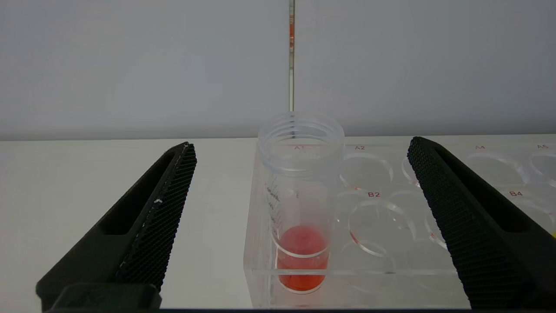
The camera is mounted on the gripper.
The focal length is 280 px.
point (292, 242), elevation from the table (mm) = 51
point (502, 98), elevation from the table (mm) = 29
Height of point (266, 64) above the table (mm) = 72
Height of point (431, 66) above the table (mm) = 65
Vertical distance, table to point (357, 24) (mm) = 102
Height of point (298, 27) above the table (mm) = 102
